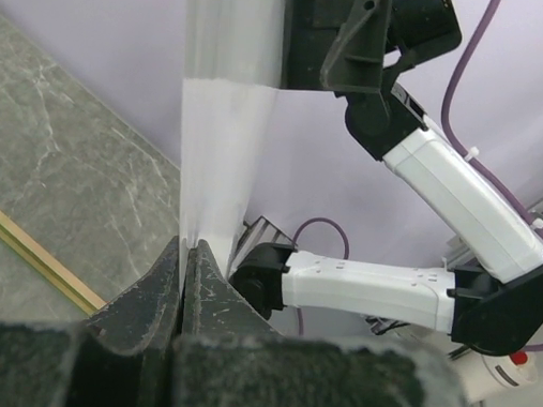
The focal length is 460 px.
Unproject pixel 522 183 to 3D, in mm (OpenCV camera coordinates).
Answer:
(400, -33, 800)

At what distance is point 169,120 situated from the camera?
0.890 m

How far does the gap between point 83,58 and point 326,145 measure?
1.675 ft

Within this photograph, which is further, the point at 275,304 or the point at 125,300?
the point at 275,304

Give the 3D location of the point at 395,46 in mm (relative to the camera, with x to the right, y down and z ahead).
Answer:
(114, -146, 445)

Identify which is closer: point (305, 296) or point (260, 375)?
point (260, 375)

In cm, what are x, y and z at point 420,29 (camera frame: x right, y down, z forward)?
(13.1, -15.5, 42.6)

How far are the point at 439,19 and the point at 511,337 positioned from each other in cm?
32.5

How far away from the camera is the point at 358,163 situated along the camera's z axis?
2.732 feet

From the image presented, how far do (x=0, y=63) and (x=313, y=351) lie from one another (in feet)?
2.894

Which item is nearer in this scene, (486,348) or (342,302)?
(486,348)

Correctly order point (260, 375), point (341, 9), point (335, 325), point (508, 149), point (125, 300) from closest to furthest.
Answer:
point (260, 375) < point (125, 300) < point (341, 9) < point (508, 149) < point (335, 325)

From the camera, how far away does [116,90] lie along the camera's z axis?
35.11 inches

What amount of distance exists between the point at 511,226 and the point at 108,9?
2.437ft

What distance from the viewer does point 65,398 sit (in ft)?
0.108

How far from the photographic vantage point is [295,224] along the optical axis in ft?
3.025

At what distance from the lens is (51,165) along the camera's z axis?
664 mm

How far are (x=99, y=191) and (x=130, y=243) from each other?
10.3cm

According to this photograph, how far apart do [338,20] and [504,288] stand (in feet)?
1.022

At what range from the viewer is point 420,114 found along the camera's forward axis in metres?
0.484

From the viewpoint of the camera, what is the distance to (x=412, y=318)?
55.0 centimetres

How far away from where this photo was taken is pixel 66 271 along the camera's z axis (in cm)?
54.0

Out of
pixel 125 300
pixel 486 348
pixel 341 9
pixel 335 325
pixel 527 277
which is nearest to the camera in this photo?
pixel 125 300
